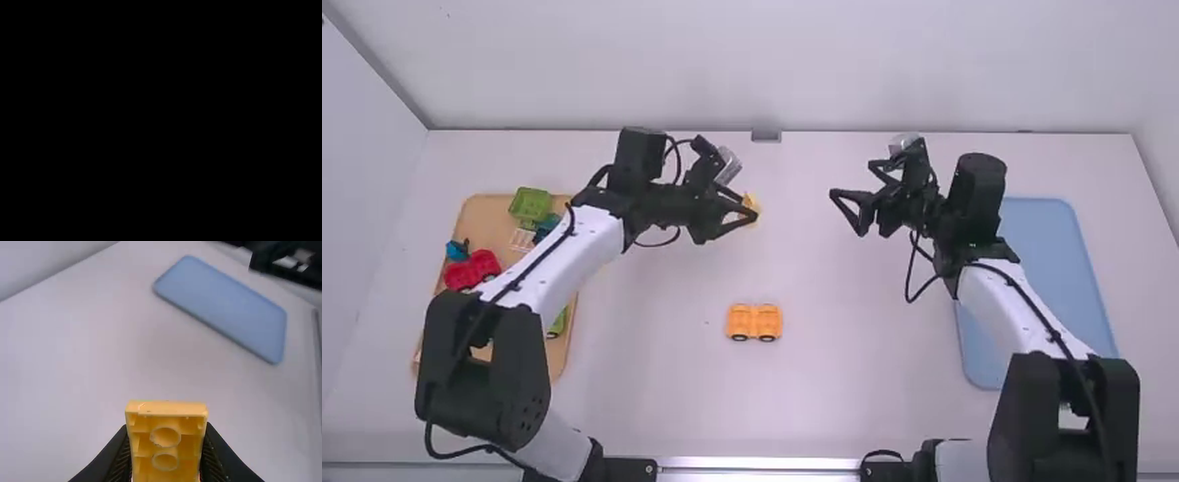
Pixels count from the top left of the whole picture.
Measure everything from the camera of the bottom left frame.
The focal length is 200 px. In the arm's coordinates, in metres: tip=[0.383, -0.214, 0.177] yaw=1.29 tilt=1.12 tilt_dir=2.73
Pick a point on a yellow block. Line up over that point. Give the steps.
Yellow block: pixel (166, 442)
Going straight down, the gripper lands at: (166, 434)
Offset right in the picture: about -0.003 m
Offset up in the picture: about -0.007 m
Picture right, in the arm's axes = (cos(yaw), sin(yaw)) = (cos(1.29), sin(1.29)) = (0.277, 0.961)
Picture up, in the arm's axes = (-sin(yaw), cos(yaw)) = (-0.961, 0.277)
Move = offset right * picture right + offset up * picture up = -0.003 * (0.277, 0.961) + (-0.007) * (-0.961, 0.277) = (0.006, -0.005) m
New position = tip + move = (0.383, -0.214) + (0.006, -0.005) = (0.389, -0.219) m
Length of the move = sqrt(0.006^2 + (-0.005)^2) = 0.008 m
Already lined up (within 0.02 m)? 0.008 < 0.02, so yes
